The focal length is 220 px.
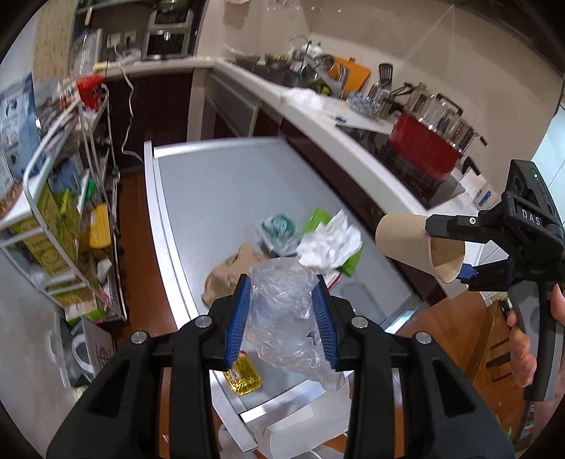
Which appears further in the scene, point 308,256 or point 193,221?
point 193,221

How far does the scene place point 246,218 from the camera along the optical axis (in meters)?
0.362

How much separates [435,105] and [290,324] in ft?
1.650

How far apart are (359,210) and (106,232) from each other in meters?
0.830

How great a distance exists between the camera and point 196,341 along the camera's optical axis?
2.55 inches

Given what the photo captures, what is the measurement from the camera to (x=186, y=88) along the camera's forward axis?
39.72 inches

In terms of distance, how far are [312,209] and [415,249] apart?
0.284 metres

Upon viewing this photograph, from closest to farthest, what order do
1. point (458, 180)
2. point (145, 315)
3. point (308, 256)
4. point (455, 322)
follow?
1. point (308, 256)
2. point (458, 180)
3. point (145, 315)
4. point (455, 322)

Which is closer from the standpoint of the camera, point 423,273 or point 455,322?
point 423,273

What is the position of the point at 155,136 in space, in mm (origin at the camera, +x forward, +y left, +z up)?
(1146, 810, 615)

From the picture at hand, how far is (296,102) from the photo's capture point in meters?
0.501

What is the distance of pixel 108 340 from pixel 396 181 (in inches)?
40.74

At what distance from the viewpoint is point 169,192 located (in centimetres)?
35.1

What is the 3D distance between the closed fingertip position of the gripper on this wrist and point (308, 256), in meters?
0.164

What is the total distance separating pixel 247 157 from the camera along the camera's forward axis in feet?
1.581

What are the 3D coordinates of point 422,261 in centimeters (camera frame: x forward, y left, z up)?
(14.5, -11.5, -2.5)

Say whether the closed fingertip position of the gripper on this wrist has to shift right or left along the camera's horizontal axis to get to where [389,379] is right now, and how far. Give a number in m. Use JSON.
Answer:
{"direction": "right", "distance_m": 0.032}

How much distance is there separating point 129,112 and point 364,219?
4.287 feet

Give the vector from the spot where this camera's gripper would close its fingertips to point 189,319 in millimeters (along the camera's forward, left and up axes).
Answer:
(86, 103, -66)

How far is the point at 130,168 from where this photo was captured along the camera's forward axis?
1.176 metres

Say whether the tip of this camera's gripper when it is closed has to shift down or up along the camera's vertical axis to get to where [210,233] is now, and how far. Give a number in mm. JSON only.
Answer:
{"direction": "up", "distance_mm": 31}

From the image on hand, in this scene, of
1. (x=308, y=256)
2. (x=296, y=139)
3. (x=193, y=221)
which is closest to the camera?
(x=308, y=256)

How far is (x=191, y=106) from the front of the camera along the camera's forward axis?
112.5cm

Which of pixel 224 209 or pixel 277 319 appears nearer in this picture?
pixel 277 319

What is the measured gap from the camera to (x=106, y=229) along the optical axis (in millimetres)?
617

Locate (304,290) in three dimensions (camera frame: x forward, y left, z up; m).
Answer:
(0.117, -0.013, -0.033)

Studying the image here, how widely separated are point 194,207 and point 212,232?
6.1cm
